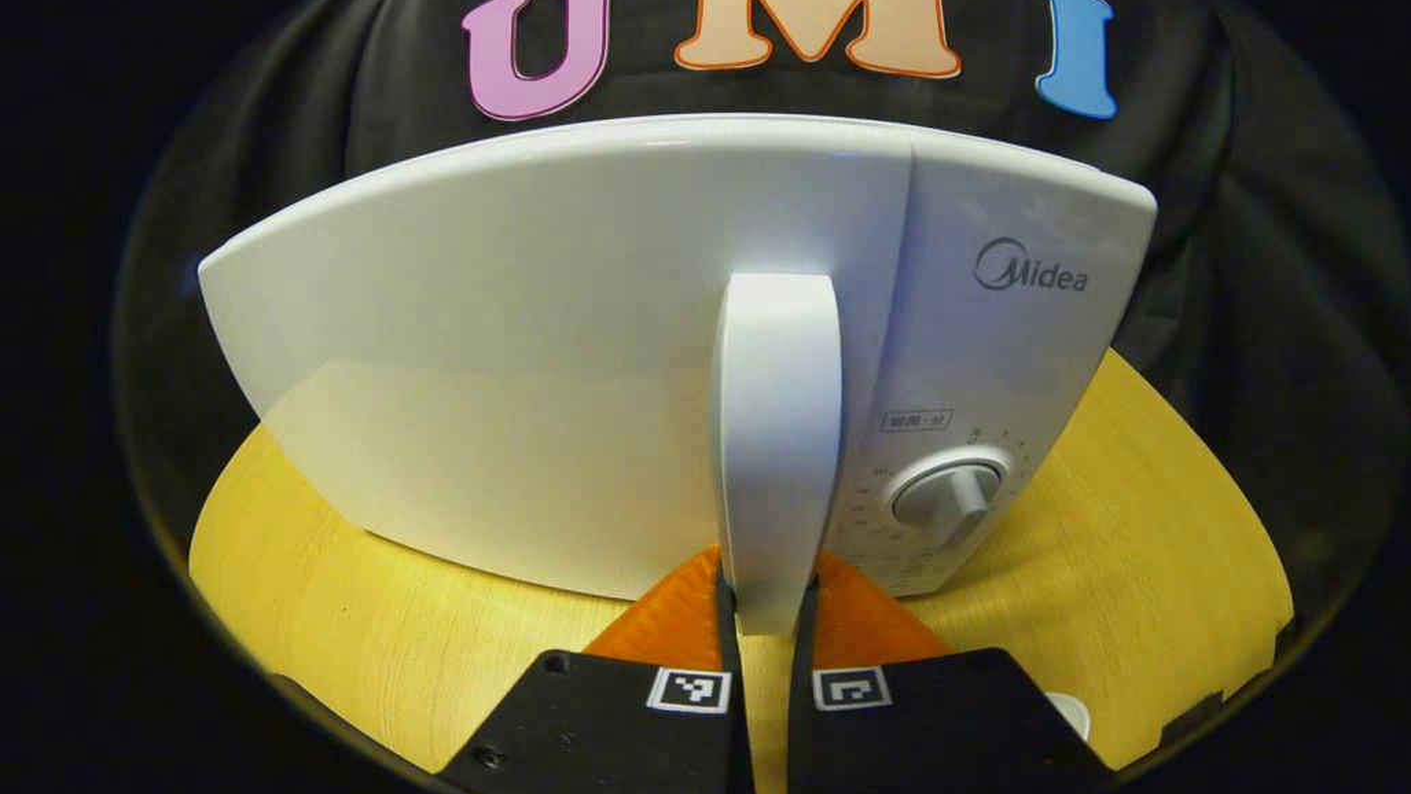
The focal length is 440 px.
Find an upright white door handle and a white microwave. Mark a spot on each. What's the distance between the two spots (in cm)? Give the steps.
Upright white door handle: pixel (779, 412), depth ≈ 7.2 cm
White microwave: pixel (548, 344), depth ≈ 9.2 cm
Difference across the image ≈ 5.4 cm
Depth difference = 9.2 − 7.2 = 2.0 cm
Distance = √(difference across the image² + depth difference²) = √(5.4² + 2.0²) = 5.8 cm
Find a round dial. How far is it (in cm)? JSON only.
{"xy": [947, 497], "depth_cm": 12.1}
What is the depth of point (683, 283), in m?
0.083
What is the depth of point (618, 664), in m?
0.066
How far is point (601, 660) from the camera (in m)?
0.066
